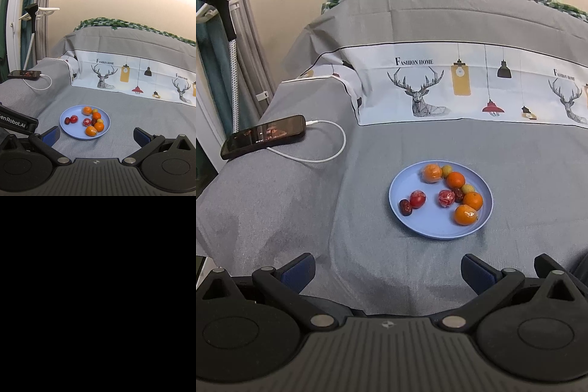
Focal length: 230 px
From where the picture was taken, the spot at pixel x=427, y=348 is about five centimetres away.
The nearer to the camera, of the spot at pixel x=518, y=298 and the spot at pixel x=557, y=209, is the spot at pixel x=518, y=298.
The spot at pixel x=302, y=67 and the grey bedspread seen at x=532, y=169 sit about eighty-three centimetres from each other.
